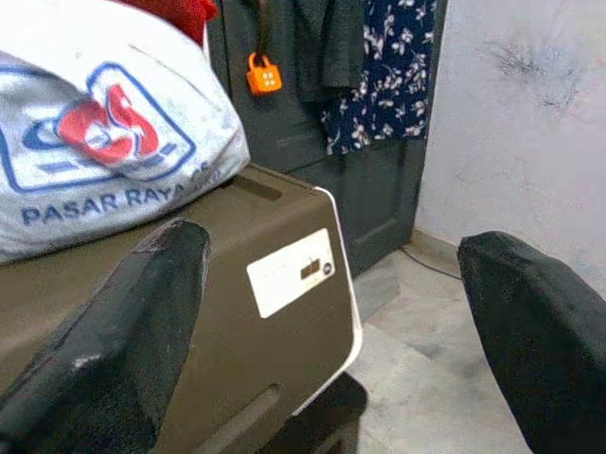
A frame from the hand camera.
> At which pixel can you see the white label, and how far away, in cm?
(291, 270), 35.6 centimetres
> Give the pixel coordinates of a blue flowered cloth.
(393, 67)
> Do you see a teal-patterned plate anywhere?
No.
> Depth of the spot at (586, 143) from the viewer? Use a full sentence.
From the lens, the spot at (586, 143) is about 101.6 centimetres away.
> Depth reading at the orange padlock? Use a full sentence.
From the viewpoint of this photo, the orange padlock is 77.1 centimetres away.
